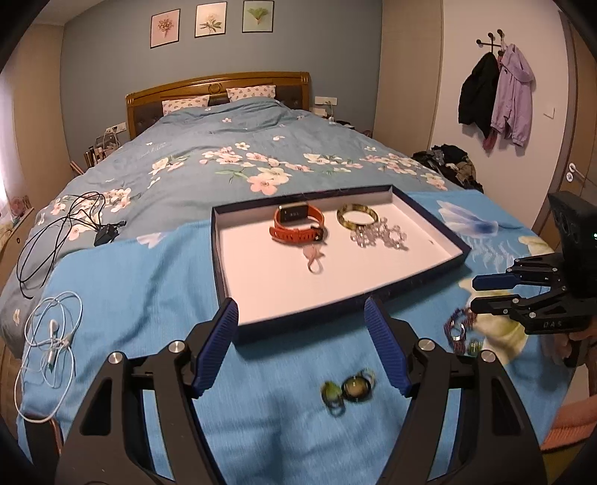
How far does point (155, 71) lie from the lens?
1.365m

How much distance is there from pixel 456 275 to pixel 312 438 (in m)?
0.248

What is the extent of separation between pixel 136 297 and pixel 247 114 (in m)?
1.692

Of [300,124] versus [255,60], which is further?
[255,60]

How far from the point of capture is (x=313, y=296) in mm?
220

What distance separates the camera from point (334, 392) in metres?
0.139

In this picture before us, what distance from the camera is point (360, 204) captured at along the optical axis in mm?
361

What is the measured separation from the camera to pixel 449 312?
200 millimetres

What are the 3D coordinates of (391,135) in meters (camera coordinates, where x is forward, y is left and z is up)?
(2.184, -0.981, 1.142)

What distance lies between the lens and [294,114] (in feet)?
5.520

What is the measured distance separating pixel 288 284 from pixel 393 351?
0.162 metres

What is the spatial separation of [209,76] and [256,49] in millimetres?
511

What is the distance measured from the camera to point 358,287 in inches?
9.09

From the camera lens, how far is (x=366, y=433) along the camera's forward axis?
0.115 m

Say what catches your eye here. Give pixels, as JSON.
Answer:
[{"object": "rings", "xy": [346, 391]}, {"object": "tray", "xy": [220, 261]}]

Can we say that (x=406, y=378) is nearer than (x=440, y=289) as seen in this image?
Yes

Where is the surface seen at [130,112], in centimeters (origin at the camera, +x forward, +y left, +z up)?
(145.7, 160.6, 121.4)

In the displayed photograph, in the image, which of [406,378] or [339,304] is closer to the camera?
[406,378]
